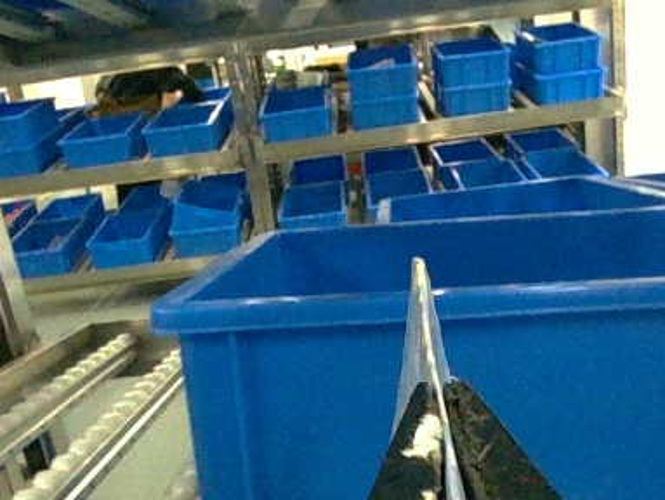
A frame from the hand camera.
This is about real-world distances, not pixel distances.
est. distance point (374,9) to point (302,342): 738 millimeters
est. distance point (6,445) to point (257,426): 580 millimeters
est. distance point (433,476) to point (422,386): 18 millimeters
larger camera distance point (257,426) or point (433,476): point (257,426)
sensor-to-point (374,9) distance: 1004 millimeters
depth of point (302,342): 387 millimeters
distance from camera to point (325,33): 1075 millimeters
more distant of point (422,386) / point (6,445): point (6,445)
